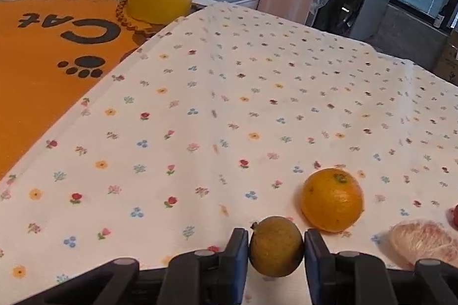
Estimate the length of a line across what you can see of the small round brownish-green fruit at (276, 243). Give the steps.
True size ≈ 2.5 cm
Edge pixels: (276, 216), (276, 277)
Apparent size = 277 - 216 = 61 px
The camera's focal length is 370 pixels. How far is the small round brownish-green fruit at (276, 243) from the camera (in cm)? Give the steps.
Depth = focal length · true size / apparent size = 370 · 2.5 / 61 = 15.2 cm
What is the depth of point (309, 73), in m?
0.391
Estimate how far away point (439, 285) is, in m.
0.082
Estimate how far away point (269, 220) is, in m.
0.149
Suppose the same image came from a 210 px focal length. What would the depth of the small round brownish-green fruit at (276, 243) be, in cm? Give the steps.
Depth = focal length · true size / apparent size = 210 · 2.5 / 61 = 8.6 cm
